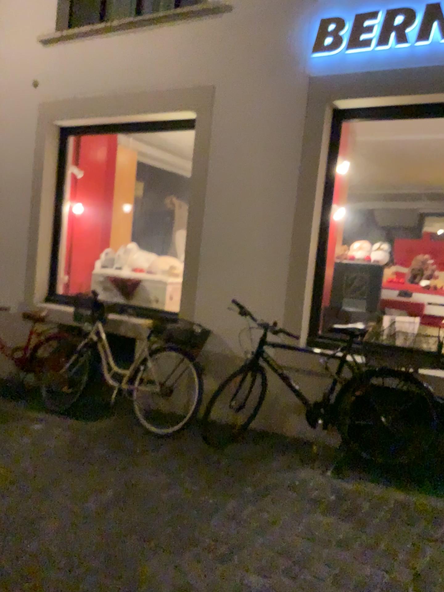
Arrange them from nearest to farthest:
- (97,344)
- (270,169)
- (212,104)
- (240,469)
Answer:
(240,469) → (270,169) → (212,104) → (97,344)

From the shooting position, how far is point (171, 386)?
443 cm

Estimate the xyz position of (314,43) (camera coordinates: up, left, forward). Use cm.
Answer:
(190, -72, 384)

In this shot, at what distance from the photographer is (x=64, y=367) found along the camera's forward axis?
4559mm

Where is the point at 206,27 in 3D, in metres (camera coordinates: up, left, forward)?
(2.28, 0.13, 4.32)

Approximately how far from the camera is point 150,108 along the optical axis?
458cm

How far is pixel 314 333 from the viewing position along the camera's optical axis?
3768 millimetres

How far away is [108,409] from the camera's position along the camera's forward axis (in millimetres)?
4664

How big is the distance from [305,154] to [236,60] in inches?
42.1

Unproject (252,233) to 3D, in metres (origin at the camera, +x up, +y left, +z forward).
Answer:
(0.46, -0.26, 4.11)

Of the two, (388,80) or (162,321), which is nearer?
(388,80)

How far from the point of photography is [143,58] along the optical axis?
464 centimetres

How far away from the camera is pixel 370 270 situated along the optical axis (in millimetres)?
3881

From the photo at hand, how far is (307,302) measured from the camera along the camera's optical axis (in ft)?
12.5

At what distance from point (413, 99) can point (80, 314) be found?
3.35 metres

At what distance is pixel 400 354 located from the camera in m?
3.37

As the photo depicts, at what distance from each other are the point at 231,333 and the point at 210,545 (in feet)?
6.37

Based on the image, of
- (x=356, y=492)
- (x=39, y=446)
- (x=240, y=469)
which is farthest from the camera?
(x=39, y=446)

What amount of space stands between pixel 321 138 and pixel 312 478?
2.46 metres

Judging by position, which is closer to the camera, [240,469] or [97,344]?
[240,469]

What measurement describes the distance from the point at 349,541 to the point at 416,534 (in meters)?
0.38

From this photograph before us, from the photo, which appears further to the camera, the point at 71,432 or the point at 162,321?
the point at 162,321

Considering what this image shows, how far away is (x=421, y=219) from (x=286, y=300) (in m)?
1.18
